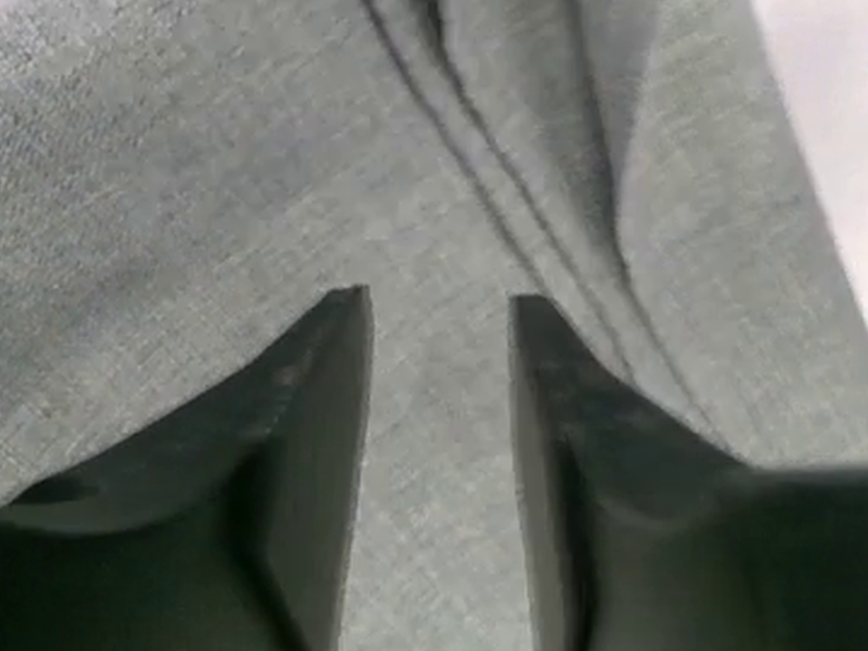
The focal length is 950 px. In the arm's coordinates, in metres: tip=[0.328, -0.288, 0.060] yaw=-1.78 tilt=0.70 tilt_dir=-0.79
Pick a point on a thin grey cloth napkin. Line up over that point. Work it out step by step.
Thin grey cloth napkin: pixel (426, 47)
Going straight down, the gripper lands at: (347, 221)
Gap right in the picture ~ 0.017 m
Gap up in the picture ~ 0.033 m
Picture right, in the arm's axes = (cos(yaw), sin(yaw)) = (cos(-1.78), sin(-1.78)) = (-0.208, -0.978)
Picture up, in the arm's axes = (-sin(yaw), cos(yaw)) = (0.978, -0.208)
Move = gap right * picture right + gap up * picture up = 0.017 * (-0.208, -0.978) + 0.033 * (0.978, -0.208) = (0.029, -0.023) m
Target = tip + move = (0.328, -0.288) + (0.029, -0.023) = (0.357, -0.311) m
Distance to move = sqrt(0.029**2 + (-0.023)**2) = 0.037 m
Already lined up (within 0.02 m)? 0.037 >= 0.02, so no
